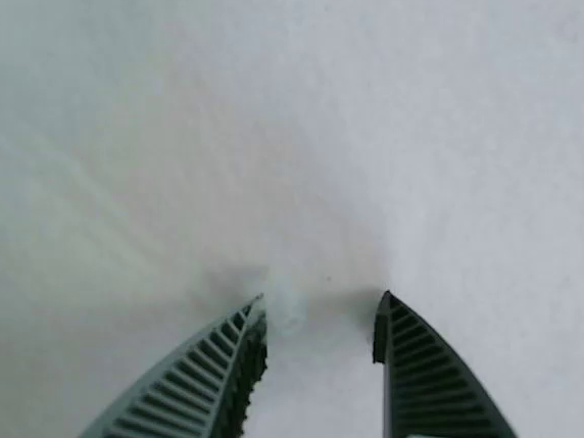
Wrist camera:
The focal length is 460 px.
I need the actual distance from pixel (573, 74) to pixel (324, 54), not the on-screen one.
about 7.5 centimeters
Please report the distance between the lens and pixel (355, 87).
about 14.1 centimeters
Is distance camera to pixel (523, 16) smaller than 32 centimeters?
yep
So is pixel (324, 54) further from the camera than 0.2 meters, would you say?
nope
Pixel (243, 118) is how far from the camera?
about 14.2 centimeters
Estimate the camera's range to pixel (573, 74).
about 14.0 centimeters
